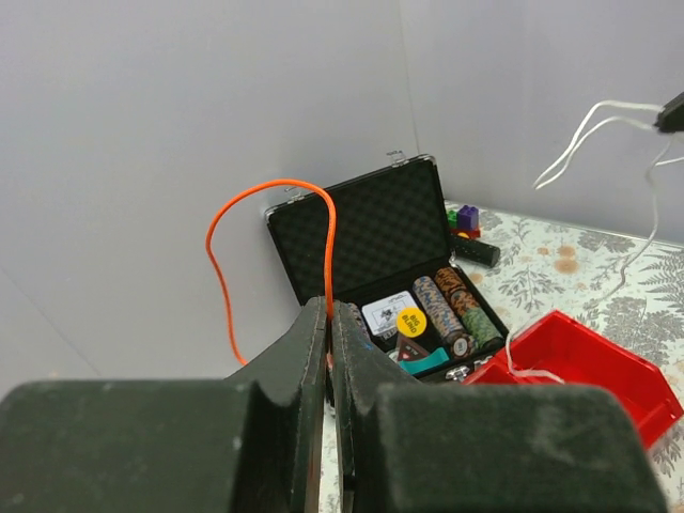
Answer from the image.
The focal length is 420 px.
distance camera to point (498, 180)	0.91 m
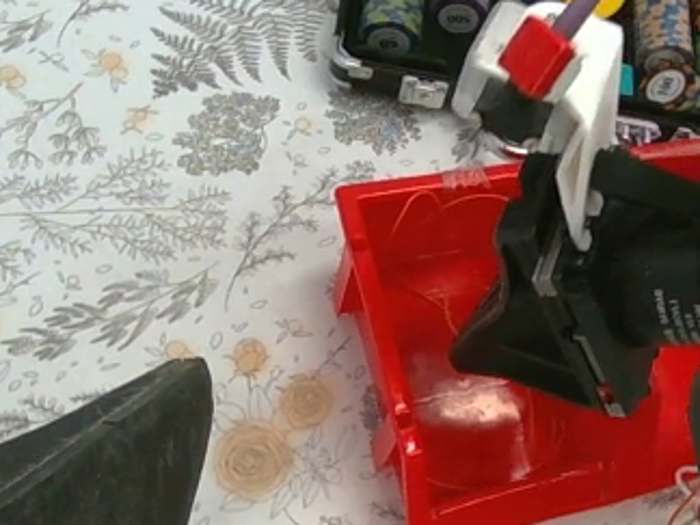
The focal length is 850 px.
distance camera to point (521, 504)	0.40 m
